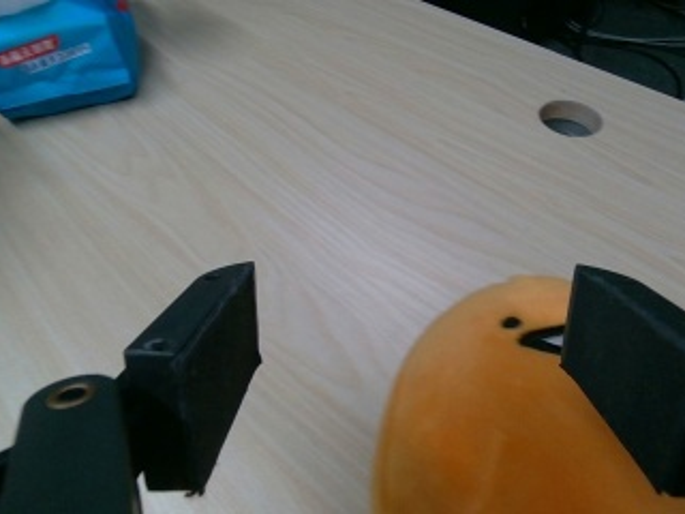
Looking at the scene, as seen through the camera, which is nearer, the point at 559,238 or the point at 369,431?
the point at 369,431

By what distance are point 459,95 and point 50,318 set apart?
33.7cm

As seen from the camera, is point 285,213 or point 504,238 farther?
point 285,213

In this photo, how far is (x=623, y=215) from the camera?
0.295 metres

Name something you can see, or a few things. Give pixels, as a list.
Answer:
- plush (491,427)

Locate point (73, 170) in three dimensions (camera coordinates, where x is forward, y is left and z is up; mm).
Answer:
(355, 199, 65)

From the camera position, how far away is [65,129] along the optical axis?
0.387m

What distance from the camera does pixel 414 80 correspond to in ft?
1.330

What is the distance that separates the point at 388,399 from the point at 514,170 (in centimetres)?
19.3

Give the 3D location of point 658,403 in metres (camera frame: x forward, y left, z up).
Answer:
(0.069, -0.049, -0.023)

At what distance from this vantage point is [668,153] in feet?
1.085

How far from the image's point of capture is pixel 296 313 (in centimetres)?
26.5

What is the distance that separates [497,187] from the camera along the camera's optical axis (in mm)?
318

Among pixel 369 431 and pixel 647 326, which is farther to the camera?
pixel 369 431

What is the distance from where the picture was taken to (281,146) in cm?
35.8

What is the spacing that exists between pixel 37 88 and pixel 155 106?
0.085 metres

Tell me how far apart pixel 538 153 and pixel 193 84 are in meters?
0.299

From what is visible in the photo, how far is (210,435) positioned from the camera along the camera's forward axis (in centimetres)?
7.7
